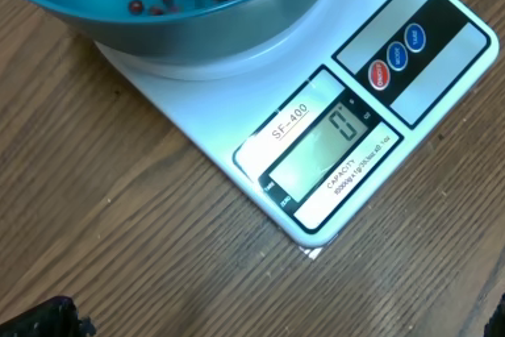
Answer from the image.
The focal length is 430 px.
1. How about the display, does it exceed 1.9 inches across? (Y/N)
N
2. Need depth of the display from the camera. [inches]
8.3 inches or so.
3. Report the depth value at the white scale. [inches]
8.4 inches.
